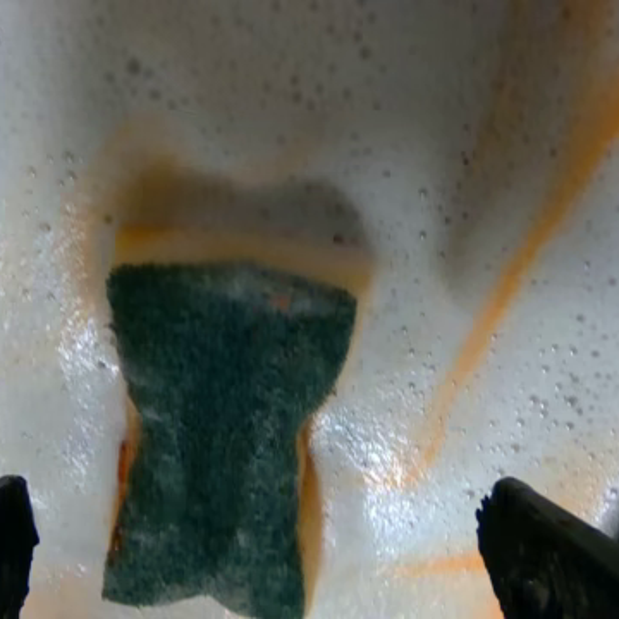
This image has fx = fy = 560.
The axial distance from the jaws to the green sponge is 0.029 m.
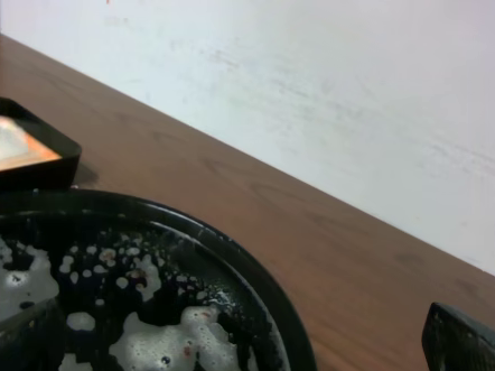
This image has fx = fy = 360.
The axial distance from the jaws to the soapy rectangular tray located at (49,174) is 0.292 m.
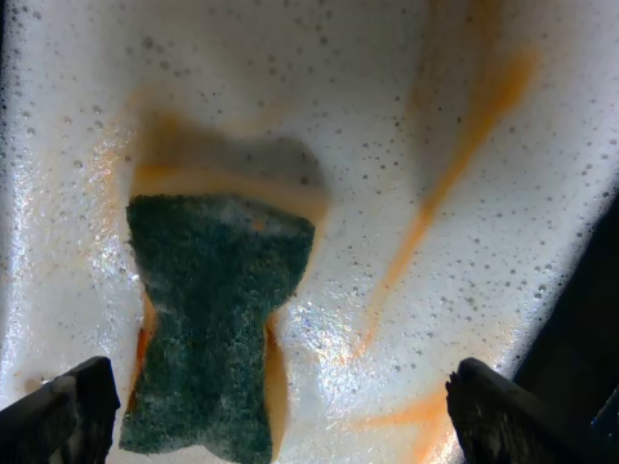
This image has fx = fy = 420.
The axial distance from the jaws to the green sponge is 0.026 m.
